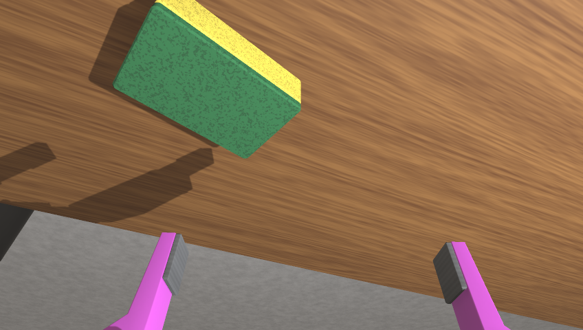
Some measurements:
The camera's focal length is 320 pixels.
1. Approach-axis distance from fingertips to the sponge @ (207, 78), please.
100 millimeters forward.
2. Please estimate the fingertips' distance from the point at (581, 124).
approx 255 millimeters
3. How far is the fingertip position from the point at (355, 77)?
About 137 millimeters straight-line.
